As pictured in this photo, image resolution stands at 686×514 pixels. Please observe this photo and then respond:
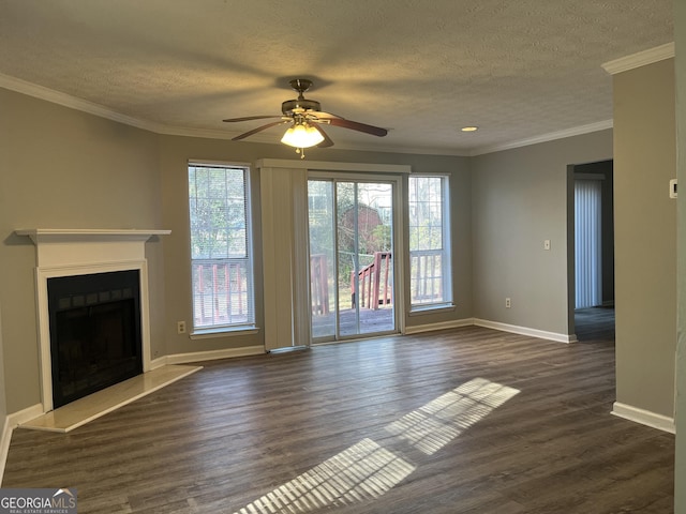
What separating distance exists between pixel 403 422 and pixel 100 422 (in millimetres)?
2174

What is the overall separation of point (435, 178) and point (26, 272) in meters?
5.00

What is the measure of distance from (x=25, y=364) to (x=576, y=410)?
13.3 ft

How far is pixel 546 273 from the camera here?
601 centimetres

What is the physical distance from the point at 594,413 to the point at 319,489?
7.10 ft

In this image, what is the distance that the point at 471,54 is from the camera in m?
3.14

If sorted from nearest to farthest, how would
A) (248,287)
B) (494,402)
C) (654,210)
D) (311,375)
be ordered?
(654,210)
(494,402)
(311,375)
(248,287)

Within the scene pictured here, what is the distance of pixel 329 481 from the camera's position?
2.65 metres

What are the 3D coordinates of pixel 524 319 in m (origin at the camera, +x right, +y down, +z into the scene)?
(2.32, 0.80, 6.32)

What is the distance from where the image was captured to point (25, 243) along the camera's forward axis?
362 cm

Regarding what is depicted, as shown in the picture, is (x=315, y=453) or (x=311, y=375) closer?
(x=315, y=453)

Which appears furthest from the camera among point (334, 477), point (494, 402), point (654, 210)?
point (494, 402)

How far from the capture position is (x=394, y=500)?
2451mm

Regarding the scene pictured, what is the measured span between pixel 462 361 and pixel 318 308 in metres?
1.82

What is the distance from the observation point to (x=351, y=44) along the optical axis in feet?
9.59

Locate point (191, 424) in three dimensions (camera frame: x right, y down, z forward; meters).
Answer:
(-1.08, 1.19, 3.51)

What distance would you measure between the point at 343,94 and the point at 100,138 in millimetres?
2187

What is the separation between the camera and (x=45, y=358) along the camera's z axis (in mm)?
3727

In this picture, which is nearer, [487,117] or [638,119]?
[638,119]

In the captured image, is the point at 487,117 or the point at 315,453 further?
the point at 487,117

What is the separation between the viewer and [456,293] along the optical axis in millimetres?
6965

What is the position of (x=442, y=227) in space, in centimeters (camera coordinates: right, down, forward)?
(139, -41, 693)

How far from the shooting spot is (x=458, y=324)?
697 cm
